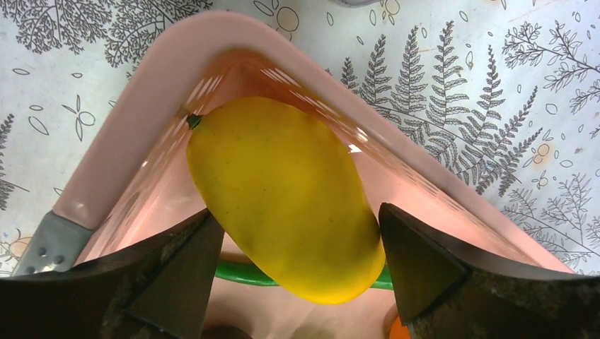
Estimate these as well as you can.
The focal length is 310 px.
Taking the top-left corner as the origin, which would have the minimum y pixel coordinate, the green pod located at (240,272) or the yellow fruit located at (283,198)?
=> the yellow fruit
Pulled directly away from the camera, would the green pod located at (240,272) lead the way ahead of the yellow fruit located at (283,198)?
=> yes
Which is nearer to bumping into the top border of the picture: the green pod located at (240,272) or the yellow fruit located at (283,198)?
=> the yellow fruit
